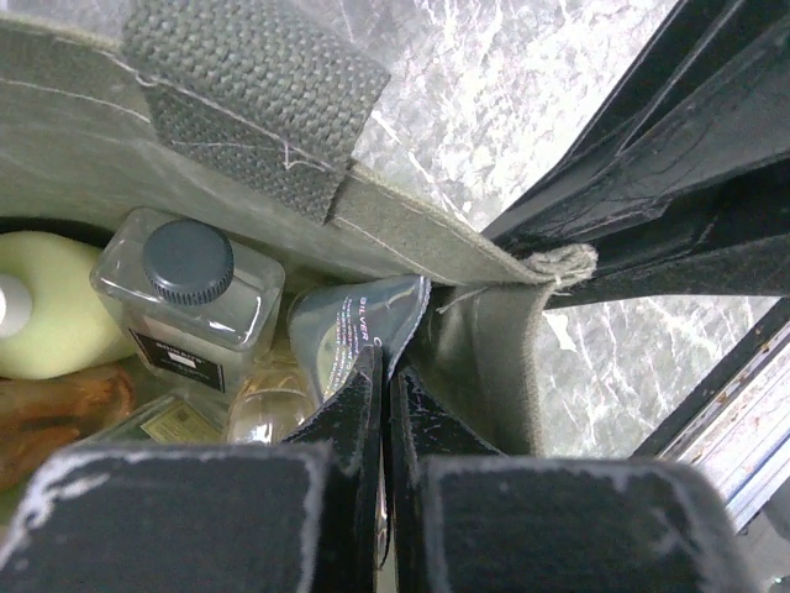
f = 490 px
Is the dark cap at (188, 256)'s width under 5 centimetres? Yes.
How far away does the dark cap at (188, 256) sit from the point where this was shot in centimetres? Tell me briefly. The dark cap at (188, 256) appears at a camera distance of 19.7 centimetres.
